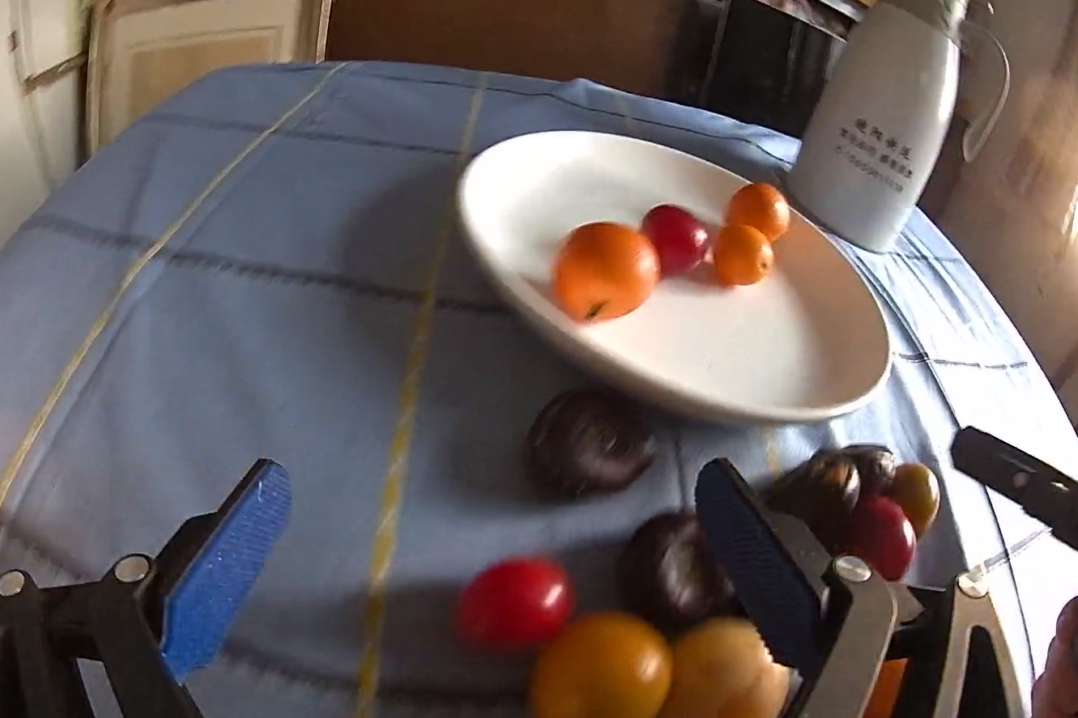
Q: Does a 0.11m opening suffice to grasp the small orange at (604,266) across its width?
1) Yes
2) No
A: 1)
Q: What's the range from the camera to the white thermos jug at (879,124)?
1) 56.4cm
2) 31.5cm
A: 2)
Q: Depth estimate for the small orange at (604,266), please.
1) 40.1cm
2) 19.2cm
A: 2)
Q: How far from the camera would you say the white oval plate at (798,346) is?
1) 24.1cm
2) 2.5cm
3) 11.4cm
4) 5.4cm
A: 1)
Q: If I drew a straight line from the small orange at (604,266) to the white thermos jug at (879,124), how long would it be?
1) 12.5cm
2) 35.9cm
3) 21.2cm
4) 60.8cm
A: 2)
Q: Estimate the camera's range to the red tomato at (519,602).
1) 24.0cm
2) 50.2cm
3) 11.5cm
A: 3)
